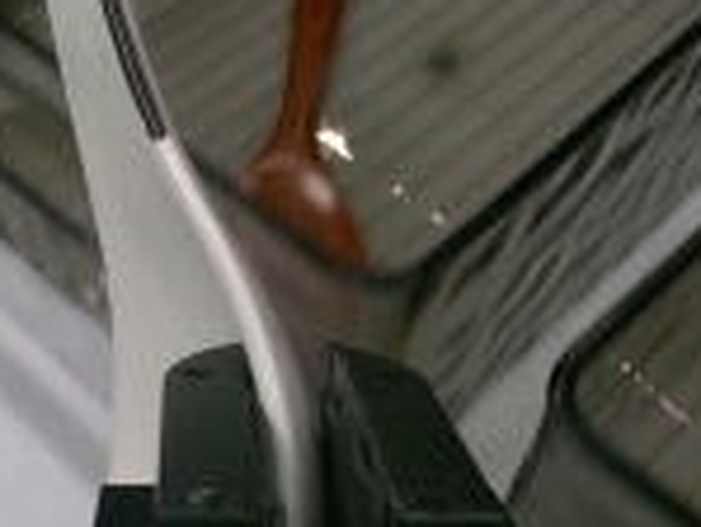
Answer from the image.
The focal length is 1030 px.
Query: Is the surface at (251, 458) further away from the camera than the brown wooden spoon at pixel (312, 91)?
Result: No.
